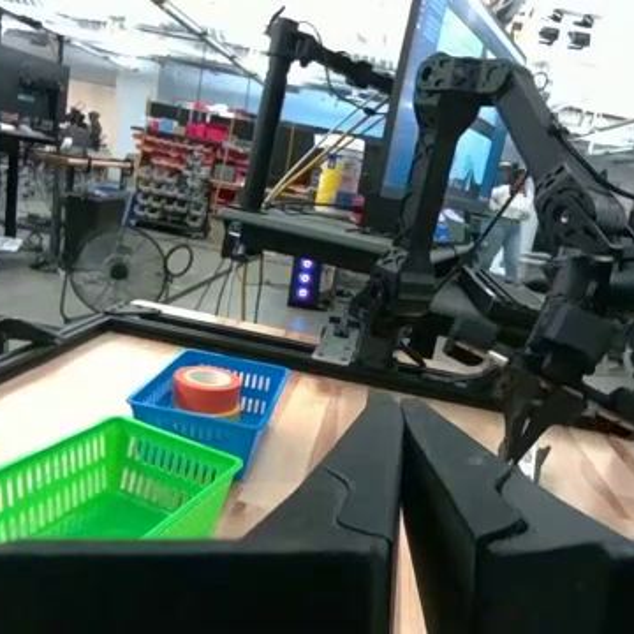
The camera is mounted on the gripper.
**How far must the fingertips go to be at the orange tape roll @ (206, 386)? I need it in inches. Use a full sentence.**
The distance from the fingertips to the orange tape roll @ (206, 386) is 17.6 inches.

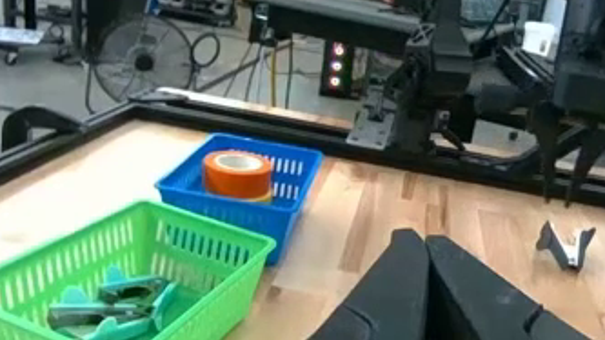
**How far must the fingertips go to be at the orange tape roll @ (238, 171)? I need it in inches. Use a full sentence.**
The distance from the fingertips to the orange tape roll @ (238, 171) is 16.9 inches.

